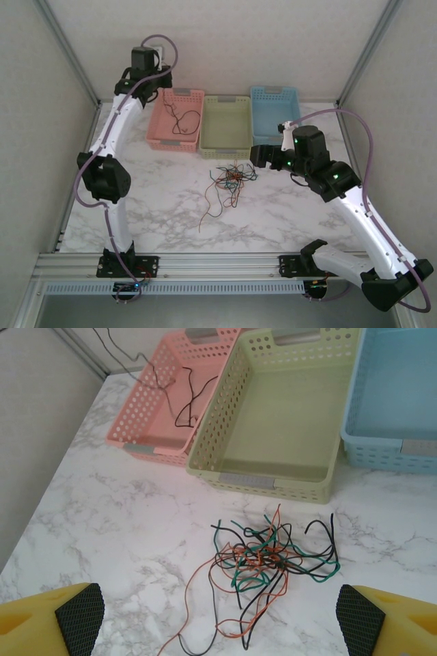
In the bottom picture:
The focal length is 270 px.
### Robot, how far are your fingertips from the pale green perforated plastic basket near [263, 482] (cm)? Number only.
26.1

